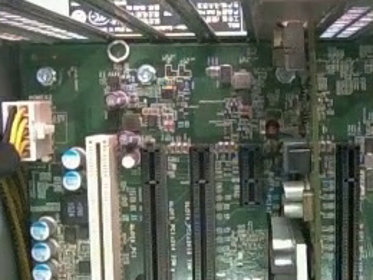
Relative to the camera, the motherboard near <203, 157> sits at a depth of 0.24 meters.
The camera depth at the surface at <102, 233> is 0.24 meters.
Looking through the camera, the surface at <62, 214> is about 0.25 meters away.
The surface at <355, 124> lies at roughly 0.23 meters from the camera.
The camera sees the surface at <26, 55> at a depth of 0.25 meters.
The surface at <165, 149> sits 0.24 meters from the camera.
